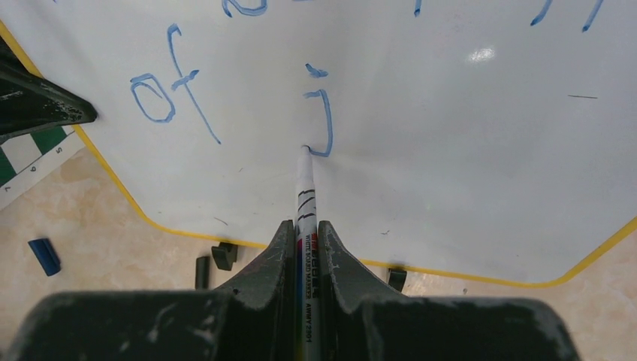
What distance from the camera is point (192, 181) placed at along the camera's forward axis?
0.769 feet

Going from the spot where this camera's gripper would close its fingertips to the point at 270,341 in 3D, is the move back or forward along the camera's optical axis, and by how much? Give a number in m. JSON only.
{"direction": "back", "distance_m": 0.097}

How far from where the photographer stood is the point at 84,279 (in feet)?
1.10

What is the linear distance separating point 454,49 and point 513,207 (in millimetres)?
108

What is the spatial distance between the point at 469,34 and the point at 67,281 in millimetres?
421

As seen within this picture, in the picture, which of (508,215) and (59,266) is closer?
(508,215)

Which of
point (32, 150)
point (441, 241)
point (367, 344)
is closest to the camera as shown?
point (367, 344)

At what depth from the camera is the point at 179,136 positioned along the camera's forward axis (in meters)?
0.20

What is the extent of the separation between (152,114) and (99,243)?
21.8 centimetres

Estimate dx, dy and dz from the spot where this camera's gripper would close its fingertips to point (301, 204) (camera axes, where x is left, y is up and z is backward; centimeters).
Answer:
(0.4, 1.1, -0.2)

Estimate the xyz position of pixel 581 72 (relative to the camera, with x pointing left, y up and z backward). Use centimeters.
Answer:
(-10.2, 4.3, -12.5)

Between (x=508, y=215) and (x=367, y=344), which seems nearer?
(x=367, y=344)

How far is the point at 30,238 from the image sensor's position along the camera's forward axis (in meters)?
0.34

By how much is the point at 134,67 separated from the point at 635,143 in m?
0.24

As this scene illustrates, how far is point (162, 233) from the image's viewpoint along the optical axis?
0.32 m

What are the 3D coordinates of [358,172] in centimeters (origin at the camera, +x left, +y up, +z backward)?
(-2.4, 0.6, -19.2)

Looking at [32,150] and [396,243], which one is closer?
[396,243]

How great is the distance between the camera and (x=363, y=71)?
0.471ft

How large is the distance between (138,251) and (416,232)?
273 mm

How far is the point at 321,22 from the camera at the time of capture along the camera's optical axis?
13.2 cm

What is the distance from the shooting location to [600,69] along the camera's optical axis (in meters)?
0.12

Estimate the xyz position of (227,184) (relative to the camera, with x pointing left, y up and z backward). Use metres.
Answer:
(0.065, -0.001, -0.230)

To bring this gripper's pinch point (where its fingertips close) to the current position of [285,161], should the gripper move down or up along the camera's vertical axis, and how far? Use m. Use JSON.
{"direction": "up", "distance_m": 0.034}

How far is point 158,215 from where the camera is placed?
0.927 ft

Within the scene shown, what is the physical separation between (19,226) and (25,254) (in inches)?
1.20

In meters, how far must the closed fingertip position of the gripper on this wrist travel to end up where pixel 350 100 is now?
0.06

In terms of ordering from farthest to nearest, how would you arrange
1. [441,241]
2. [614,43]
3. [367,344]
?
1. [441,241]
2. [614,43]
3. [367,344]
